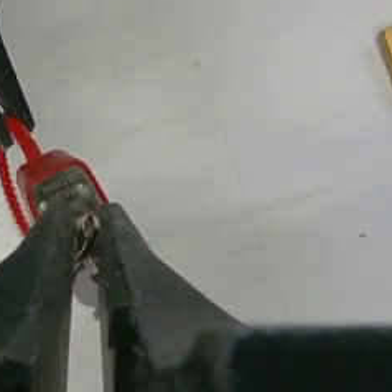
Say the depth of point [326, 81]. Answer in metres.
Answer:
0.381 m.
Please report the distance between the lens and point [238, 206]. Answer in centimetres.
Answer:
35.4 cm.
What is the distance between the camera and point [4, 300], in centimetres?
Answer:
8.7 cm.
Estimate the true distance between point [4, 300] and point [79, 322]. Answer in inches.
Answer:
9.6 in.
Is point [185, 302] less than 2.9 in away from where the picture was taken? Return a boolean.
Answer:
False
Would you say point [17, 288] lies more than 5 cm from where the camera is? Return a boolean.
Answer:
True
